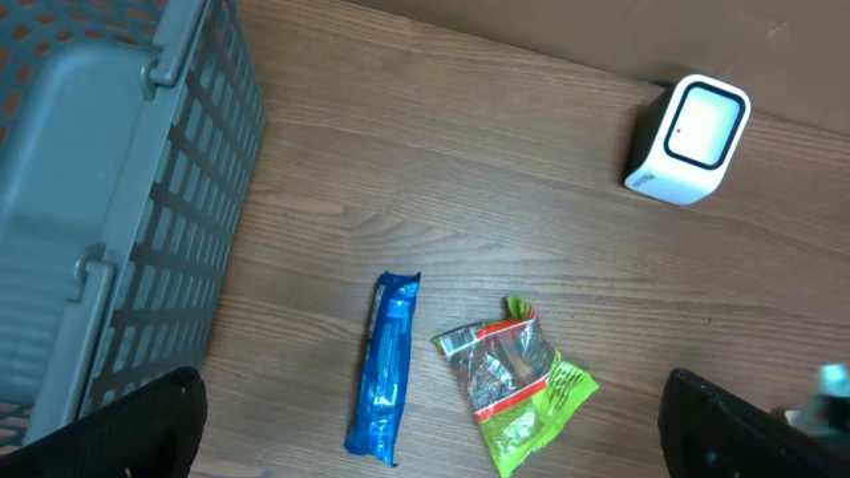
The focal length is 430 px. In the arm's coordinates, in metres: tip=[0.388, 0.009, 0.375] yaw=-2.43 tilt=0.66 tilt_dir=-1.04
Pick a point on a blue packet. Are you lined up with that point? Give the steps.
Blue packet: pixel (373, 433)
Where the gripper would land if lowered vertically: (376, 338)
Offset right in the picture ≈ 0.000 m
Offset up in the picture ≈ -0.091 m
Picture right, in the arm's axes = (cos(yaw), sin(yaw)) = (cos(-2.43), sin(-2.43)) = (-0.757, -0.653)
Picture up, in the arm's axes = (-sin(yaw), cos(yaw)) = (0.653, -0.757)
Move = offset right × picture right + offset up × picture up = 0.000 × (-0.757, -0.653) + (-0.091) × (0.653, -0.757) = (-0.059, 0.069) m
Goal = tip + move = (0.388, 0.009) + (-0.059, 0.069) = (0.329, 0.078) m
Length of the move = √((-0.059)² + 0.069²) = 0.091 m
Lined up (within 0.02 m)? 0.091 ≥ 0.02, so no
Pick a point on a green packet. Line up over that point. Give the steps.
Green packet: pixel (526, 389)
Where the gripper would land if lowered vertically: (376, 338)
Offset right in the picture ≈ 0.153 m
Offset up in the picture ≈ -0.051 m
Picture right, in the arm's axes = (cos(yaw), sin(yaw)) = (cos(-2.43), sin(-2.43)) = (-0.757, -0.653)
Picture up, in the arm's axes = (-sin(yaw), cos(yaw)) = (0.653, -0.757)
Move = offset right × picture right + offset up × picture up = 0.153 × (-0.757, -0.653) + (-0.051) × (0.653, -0.757) = (-0.149, -0.061) m
Goal = tip + move = (0.388, 0.009) + (-0.149, -0.061) = (0.239, -0.052) m
Length of the move = √((-0.149)² + (-0.061)²) = 0.161 m
Lined up already (within 0.02 m)? 0.161 ≥ 0.02, so no
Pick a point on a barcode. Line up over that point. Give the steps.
Barcode: pixel (456, 339)
Where the gripper would land if lowered vertically: (376, 338)
Offset right in the picture ≈ 0.084 m
Offset up in the picture ≈ -0.002 m
Picture right, in the arm's axes = (cos(yaw), sin(yaw)) = (cos(-2.43), sin(-2.43)) = (-0.757, -0.653)
Picture up, in the arm's axes = (-sin(yaw), cos(yaw)) = (0.653, -0.757)
Move = offset right × picture right + offset up × picture up = 0.084 × (-0.757, -0.653) + (-0.002) × (0.653, -0.757) = (-0.065, -0.053) m
Goal = tip + move = (0.388, 0.009) + (-0.065, -0.053) = (0.323, -0.044) m
Length of the move = √((-0.065)² + (-0.053)²) = 0.084 m
Lined up already (within 0.02 m)? 0.084 ≥ 0.02, so no
